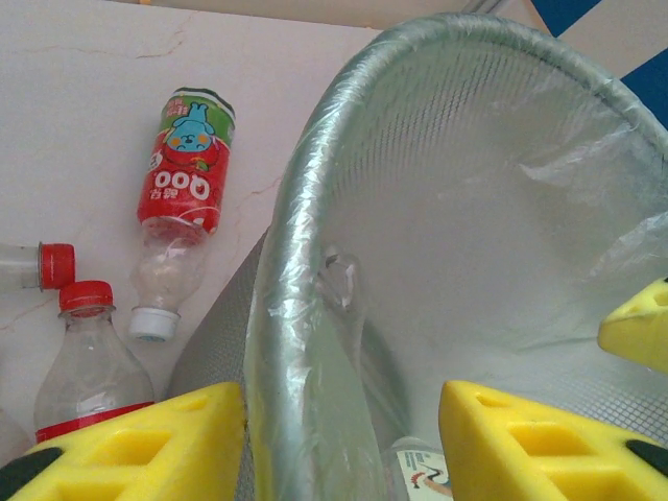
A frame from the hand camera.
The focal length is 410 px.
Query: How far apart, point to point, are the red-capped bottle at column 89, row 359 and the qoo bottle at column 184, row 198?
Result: about 12.2 centimeters
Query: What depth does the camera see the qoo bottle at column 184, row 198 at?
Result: about 29.8 centimeters
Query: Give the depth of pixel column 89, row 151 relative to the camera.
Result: about 33.4 centimeters
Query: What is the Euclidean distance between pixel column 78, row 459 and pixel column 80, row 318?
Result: about 23.3 centimeters
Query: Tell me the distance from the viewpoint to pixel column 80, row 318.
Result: about 25.9 centimeters
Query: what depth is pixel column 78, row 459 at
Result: about 6.1 centimeters
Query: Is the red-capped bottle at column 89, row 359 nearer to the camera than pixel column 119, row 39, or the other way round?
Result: the red-capped bottle at column 89, row 359
